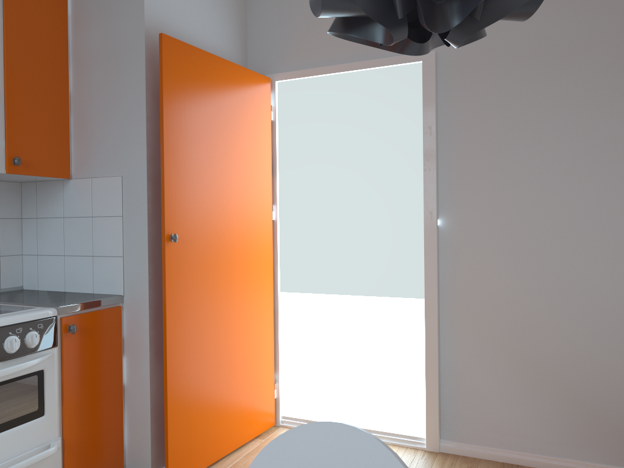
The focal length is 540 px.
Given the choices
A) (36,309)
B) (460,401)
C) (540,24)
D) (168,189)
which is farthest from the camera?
(460,401)

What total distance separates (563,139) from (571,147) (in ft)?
0.17

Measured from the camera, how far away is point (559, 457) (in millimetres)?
2562

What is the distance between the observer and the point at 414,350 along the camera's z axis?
9583mm

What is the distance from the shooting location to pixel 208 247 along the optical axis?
2.63 meters

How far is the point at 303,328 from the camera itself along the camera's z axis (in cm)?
1165

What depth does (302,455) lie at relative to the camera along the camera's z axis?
34.9 inches

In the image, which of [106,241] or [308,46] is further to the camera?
[308,46]

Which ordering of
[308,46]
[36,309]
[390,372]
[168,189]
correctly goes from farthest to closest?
[390,372] → [308,46] → [168,189] → [36,309]

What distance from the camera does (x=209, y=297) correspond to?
2.63 metres

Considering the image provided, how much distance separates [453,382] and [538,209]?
3.17 ft

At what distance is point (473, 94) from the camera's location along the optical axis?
2.70 metres

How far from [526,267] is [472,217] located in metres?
0.35

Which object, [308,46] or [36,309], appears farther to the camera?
[308,46]

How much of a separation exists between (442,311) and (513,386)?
1.59ft

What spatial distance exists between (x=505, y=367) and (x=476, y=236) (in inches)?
26.0

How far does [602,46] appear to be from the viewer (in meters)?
2.46

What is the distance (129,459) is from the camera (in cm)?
249

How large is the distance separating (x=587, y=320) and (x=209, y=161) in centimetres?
193

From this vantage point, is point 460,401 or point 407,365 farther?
point 407,365

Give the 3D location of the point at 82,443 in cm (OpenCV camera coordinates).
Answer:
(-89, 90, 227)

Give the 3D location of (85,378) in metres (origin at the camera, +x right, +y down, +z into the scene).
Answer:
(-0.89, 0.64, 2.28)

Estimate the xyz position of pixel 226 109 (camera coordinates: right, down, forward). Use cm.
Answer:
(-35, -60, 276)
